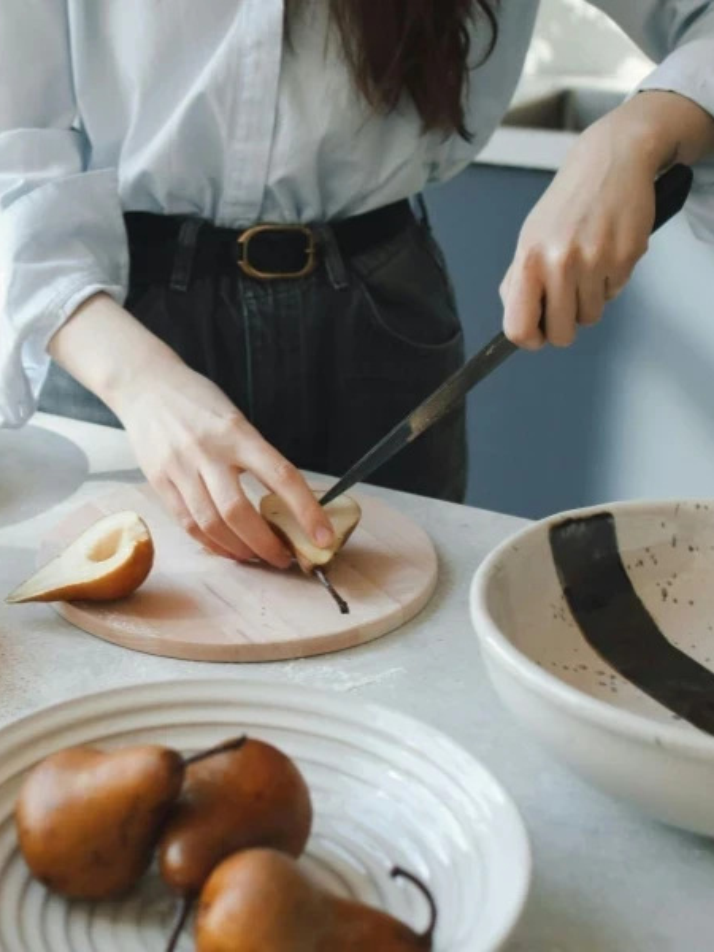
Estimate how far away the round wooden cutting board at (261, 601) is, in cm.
84.8
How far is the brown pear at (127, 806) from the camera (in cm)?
54.2
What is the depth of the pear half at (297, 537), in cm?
89.2
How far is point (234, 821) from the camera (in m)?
0.537
